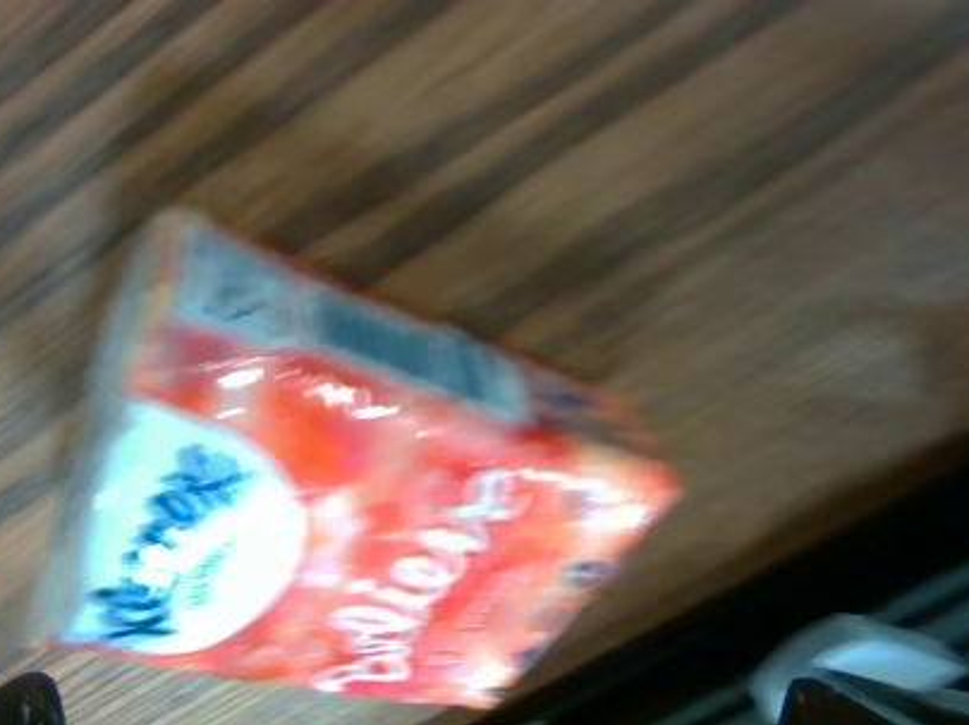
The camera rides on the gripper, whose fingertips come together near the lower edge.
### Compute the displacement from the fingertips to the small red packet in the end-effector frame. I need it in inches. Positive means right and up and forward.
(-0.3, 1.0, 0.3)

